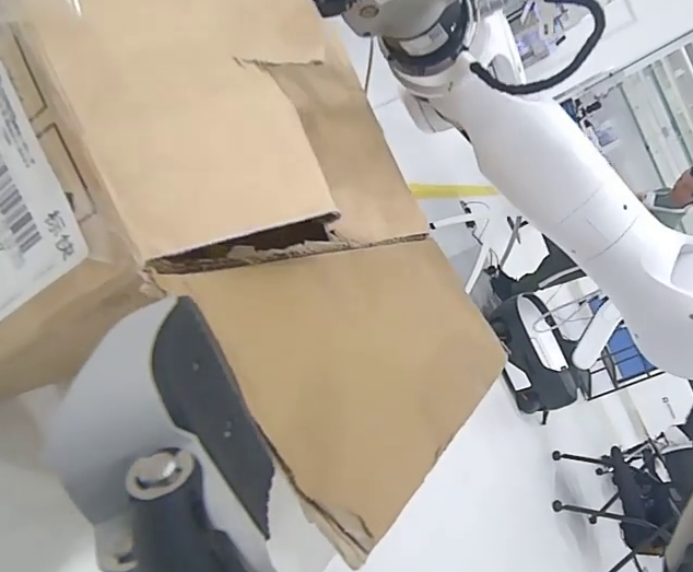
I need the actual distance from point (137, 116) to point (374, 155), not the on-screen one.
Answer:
24.7 cm
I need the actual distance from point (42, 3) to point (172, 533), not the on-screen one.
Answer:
19.6 cm
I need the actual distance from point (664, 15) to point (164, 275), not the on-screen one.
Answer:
699.3 cm
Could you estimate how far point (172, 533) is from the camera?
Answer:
7.4 cm
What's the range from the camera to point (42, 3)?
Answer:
20.0 cm
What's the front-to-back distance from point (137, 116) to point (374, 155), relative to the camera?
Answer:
22.2 cm
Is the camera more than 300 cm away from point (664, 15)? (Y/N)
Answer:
Y
